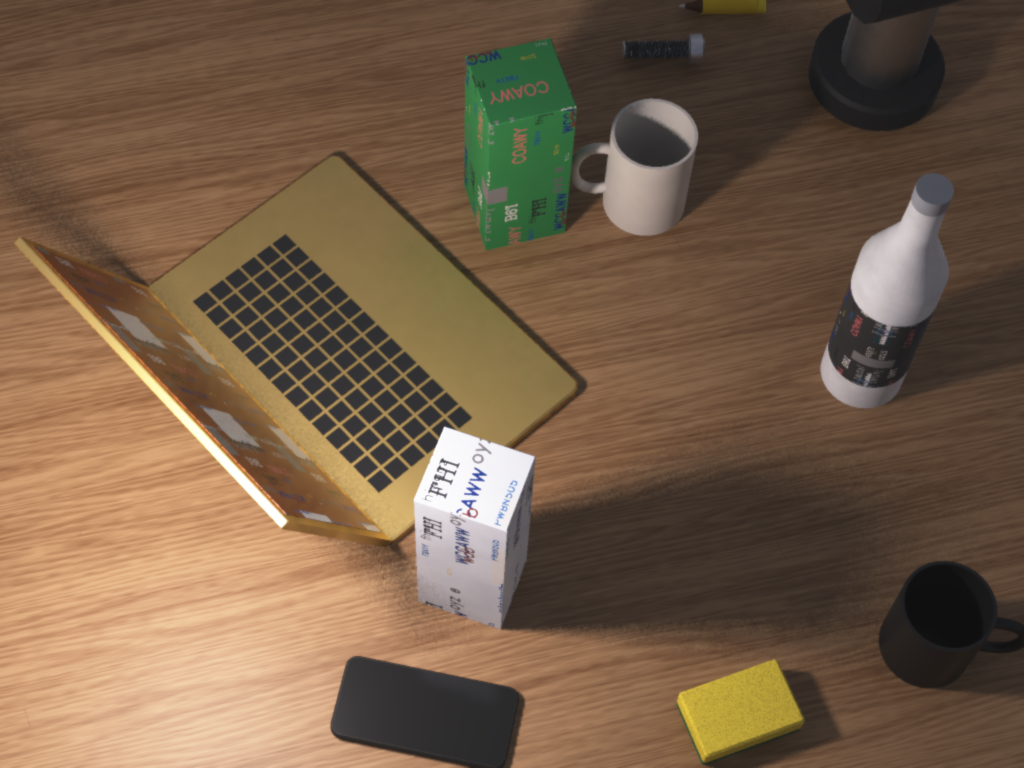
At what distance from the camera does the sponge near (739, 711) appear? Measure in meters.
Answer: From where the picture was taken, the sponge near (739, 711) is about 1.6m away.
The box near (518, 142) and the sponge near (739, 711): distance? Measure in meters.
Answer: The box near (518, 142) and the sponge near (739, 711) are 0.5m apart.
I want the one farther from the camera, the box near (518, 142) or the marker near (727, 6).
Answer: Of the box near (518, 142) and the marker near (727, 6), the more distant from the viewpoint is the marker.
